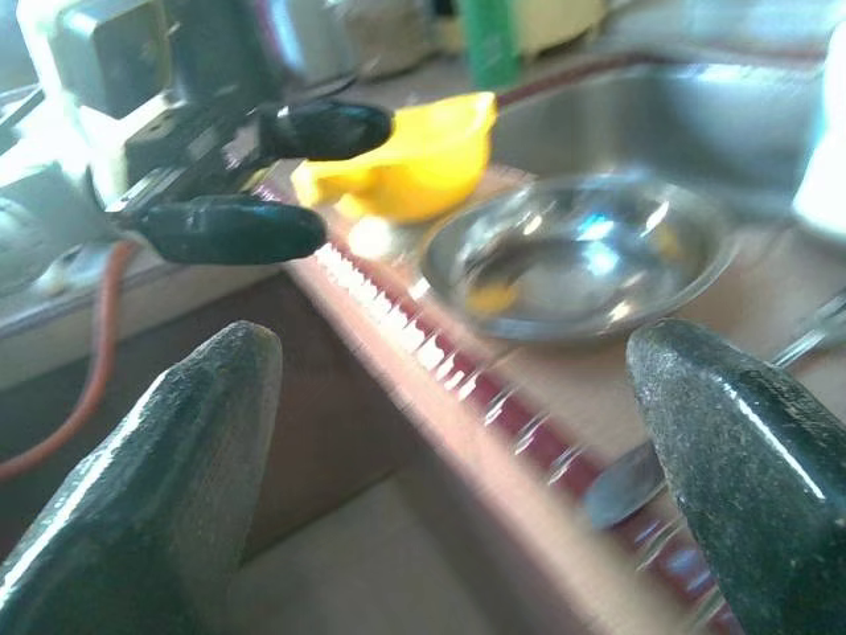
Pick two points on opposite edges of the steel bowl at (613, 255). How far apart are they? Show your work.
True size ≈ 14.2 cm
Endpoints: (422, 272), (732, 246)
Apparent size = √((732 - 422)² + (272 - 246)²) = 311 px
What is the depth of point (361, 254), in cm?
36.4
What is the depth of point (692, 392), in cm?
7.8
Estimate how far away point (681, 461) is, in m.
0.083
